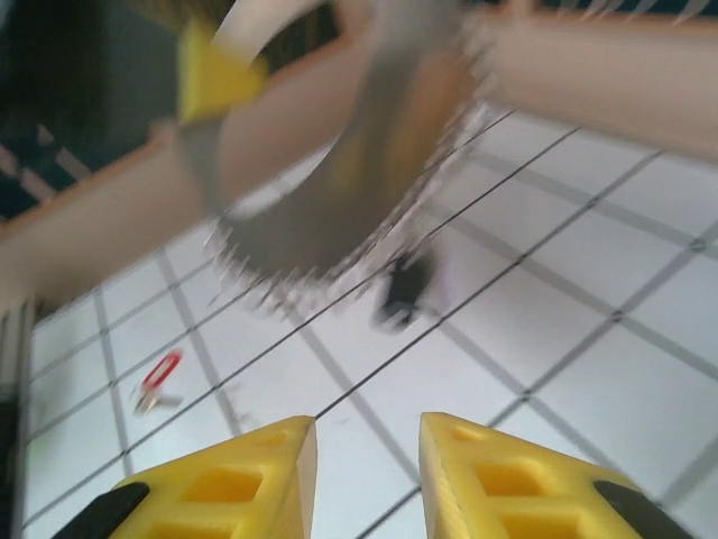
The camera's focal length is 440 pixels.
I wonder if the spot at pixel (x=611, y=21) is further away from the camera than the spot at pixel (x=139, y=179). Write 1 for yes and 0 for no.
0
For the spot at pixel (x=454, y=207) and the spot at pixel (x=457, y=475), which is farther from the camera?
the spot at pixel (x=454, y=207)
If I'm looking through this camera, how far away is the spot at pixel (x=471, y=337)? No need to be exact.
0.38 metres
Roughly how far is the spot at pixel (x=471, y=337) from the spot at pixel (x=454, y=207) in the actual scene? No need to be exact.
0.18 metres
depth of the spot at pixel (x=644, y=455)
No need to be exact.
0.28 metres
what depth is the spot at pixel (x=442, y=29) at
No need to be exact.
0.19 metres
